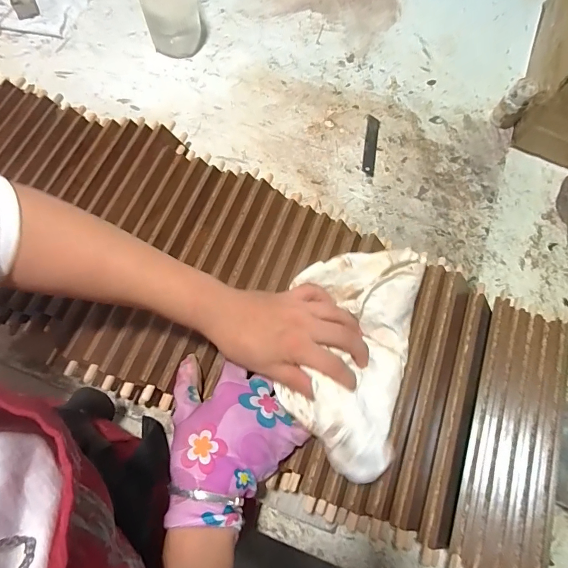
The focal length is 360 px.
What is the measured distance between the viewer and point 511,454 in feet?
1.190

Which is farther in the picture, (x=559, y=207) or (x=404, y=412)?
(x=559, y=207)

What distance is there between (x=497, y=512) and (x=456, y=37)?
0.658 meters

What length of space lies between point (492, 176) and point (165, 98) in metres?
0.474

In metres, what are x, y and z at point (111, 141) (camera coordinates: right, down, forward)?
(-0.212, -0.175, 0.449)

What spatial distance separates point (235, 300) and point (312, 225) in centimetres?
14.4

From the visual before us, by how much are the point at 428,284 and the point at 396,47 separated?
41.1cm

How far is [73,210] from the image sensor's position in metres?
0.293

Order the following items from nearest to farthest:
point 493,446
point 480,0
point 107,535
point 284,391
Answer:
point 107,535, point 284,391, point 493,446, point 480,0

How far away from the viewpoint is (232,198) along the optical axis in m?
0.429

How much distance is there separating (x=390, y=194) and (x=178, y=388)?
356 millimetres

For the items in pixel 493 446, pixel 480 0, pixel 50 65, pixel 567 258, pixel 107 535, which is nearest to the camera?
pixel 107 535

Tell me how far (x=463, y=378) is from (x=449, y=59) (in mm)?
492

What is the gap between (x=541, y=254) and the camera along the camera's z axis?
19.21 inches

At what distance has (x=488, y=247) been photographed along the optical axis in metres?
0.488

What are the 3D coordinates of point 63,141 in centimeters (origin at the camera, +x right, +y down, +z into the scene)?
(-27.1, -17.5, 44.9)

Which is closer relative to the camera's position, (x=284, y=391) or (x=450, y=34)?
(x=284, y=391)

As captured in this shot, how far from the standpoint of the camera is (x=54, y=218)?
10.98 inches

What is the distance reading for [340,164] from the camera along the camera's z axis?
500 mm

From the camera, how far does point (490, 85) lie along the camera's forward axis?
1.822 feet

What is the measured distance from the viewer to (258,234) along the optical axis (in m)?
0.413

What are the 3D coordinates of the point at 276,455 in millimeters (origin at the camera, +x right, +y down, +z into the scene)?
(-7, 149, 317)

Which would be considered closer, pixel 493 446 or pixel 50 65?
pixel 493 446
